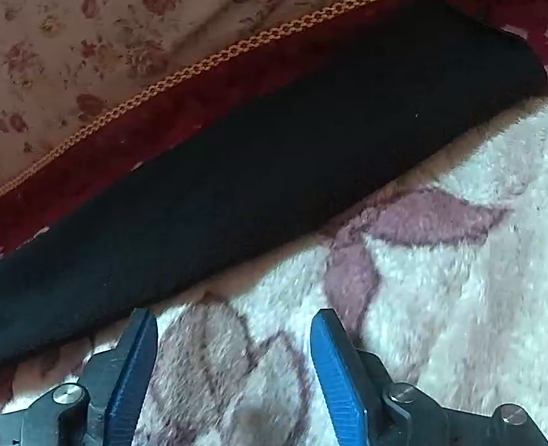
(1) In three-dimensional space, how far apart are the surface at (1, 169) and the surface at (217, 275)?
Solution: 33.4 centimeters
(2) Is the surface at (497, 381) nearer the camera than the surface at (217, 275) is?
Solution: yes
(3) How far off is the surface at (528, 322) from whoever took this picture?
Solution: 10.1 centimeters
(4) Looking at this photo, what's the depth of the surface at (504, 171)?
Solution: 13.2 centimeters
